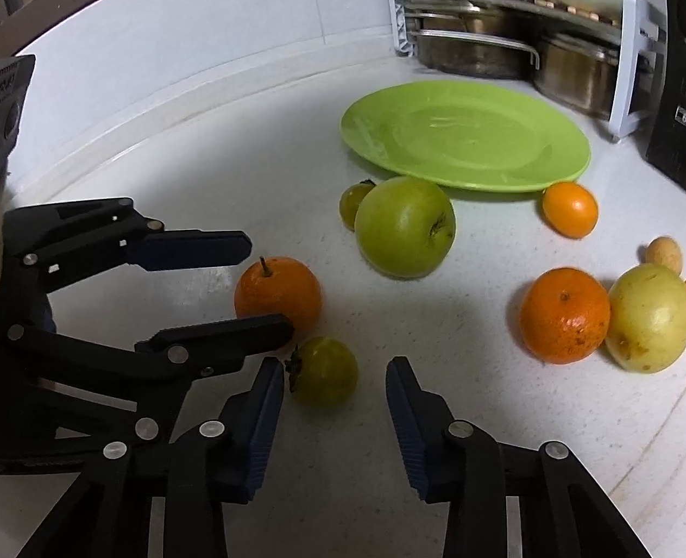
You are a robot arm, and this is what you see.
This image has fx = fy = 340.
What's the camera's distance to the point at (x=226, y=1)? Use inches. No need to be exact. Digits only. 13
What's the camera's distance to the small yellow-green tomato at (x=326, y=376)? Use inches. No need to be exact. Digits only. 5
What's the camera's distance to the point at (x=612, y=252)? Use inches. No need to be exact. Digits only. 6
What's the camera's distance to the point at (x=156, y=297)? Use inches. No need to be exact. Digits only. 8
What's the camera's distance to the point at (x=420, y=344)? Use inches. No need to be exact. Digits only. 6
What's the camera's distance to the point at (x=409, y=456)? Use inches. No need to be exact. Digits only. 3
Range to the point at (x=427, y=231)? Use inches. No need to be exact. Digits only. 6
